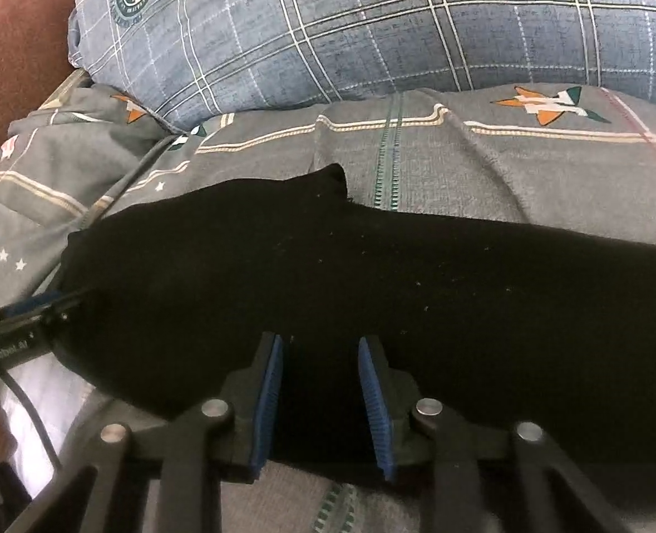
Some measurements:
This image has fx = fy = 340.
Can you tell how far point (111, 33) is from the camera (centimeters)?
38.8 centimeters

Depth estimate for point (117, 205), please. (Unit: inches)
14.8 inches

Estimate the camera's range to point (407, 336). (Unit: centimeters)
12.0 centimeters

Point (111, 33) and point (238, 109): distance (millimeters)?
304 millimeters

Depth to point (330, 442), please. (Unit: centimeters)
11.3 centimeters

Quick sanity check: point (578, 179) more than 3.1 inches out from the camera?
yes

